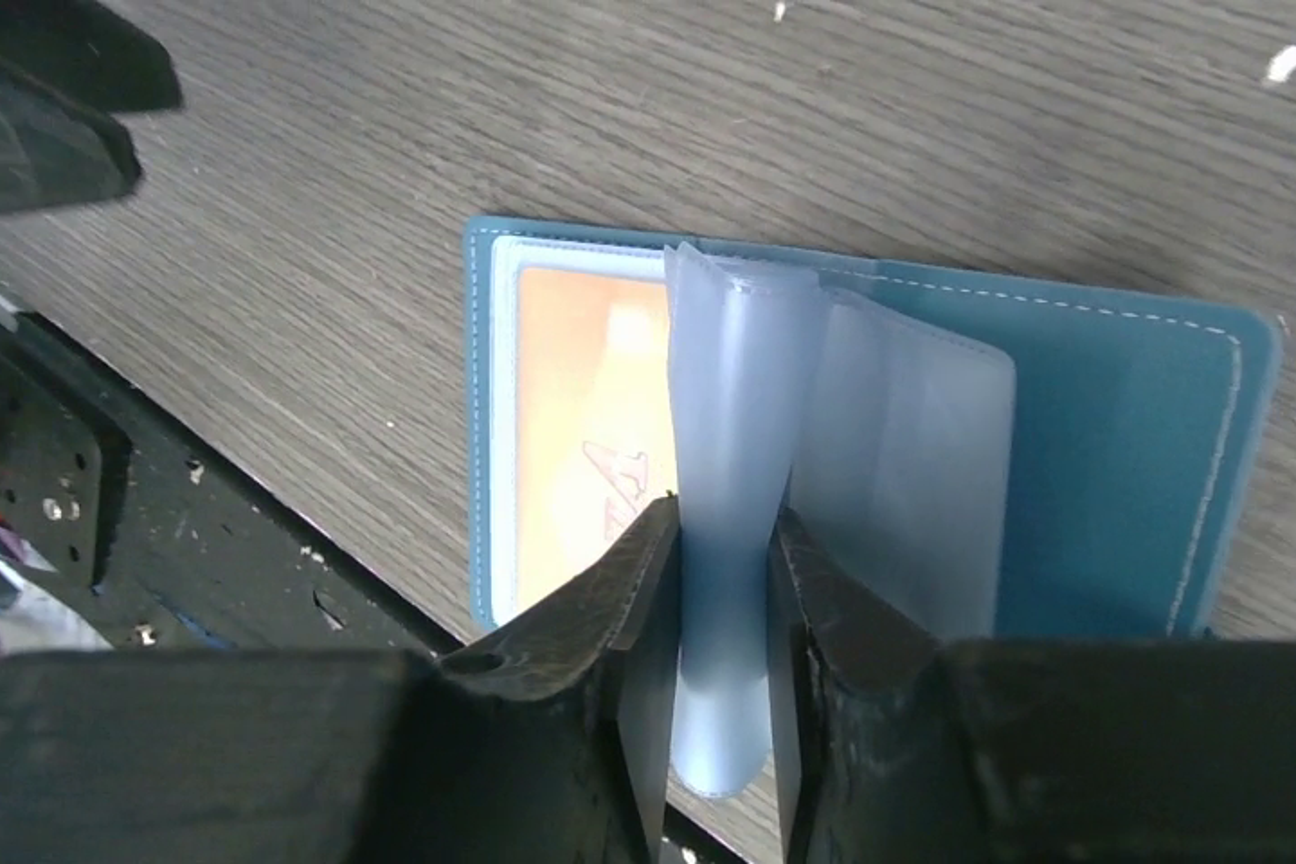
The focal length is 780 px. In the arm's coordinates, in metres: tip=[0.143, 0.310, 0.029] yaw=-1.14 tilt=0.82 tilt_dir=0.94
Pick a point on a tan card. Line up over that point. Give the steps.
Tan card: at (593, 319)
Going straight down, the gripper lands at: (757, 500)
Gap right in the image ≈ -0.032 m
Gap up in the image ≈ 0.038 m
Image right, in the arm's axes = (cos(yaw), sin(yaw)) = (cos(-1.14), sin(-1.14)) = (0.418, -0.909)
Image up, in the arm's axes = (-sin(yaw), cos(yaw)) = (0.909, 0.418)
Move = gap right × image right + gap up × image up = -0.032 × (0.418, -0.909) + 0.038 × (0.909, 0.418) = (0.021, 0.045) m
New position = tip + move = (0.143, 0.310) + (0.021, 0.045) = (0.164, 0.355) m
Length of the move = √(0.021² + 0.045²) = 0.050 m
Lined up already (within 0.02 m)? 0.050 ≥ 0.02, so no
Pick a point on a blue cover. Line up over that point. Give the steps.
Blue cover: at (1145, 369)
Going straight down, the gripper lands at: (757, 500)
Gap right in the image ≈ 0.070 m
Gap up in the image ≈ 0.033 m
Image right, in the arm's axes = (cos(yaw), sin(yaw)) = (cos(-1.14), sin(-1.14)) = (0.418, -0.909)
Image up, in the arm's axes = (-sin(yaw), cos(yaw)) = (0.909, 0.418)
Move = gap right × image right + gap up × image up = 0.070 × (0.418, -0.909) + 0.033 × (0.909, 0.418) = (0.059, -0.050) m
New position = tip + move = (0.143, 0.310) + (0.059, -0.050) = (0.202, 0.260) m
Length of the move = √(0.059² + (-0.050)²) = 0.077 m
Lined up already (within 0.02 m)? 0.077 ≥ 0.02, so no
